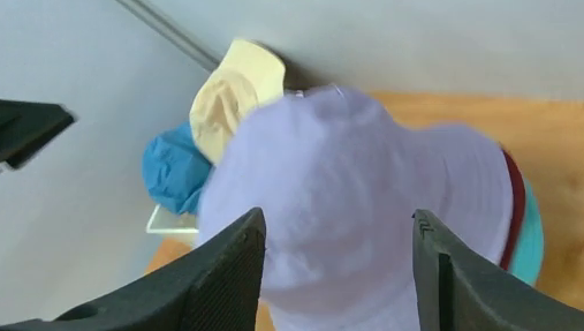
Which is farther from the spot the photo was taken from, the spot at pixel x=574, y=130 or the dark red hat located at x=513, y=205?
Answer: spot at pixel x=574, y=130
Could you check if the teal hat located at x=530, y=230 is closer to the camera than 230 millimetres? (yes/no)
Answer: no
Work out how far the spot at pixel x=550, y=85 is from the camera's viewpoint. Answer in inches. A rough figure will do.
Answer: 18
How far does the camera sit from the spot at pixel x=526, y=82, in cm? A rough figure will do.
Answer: 48
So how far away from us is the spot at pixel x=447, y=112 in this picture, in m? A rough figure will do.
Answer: 0.59
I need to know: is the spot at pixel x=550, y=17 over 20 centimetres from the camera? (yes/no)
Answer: yes
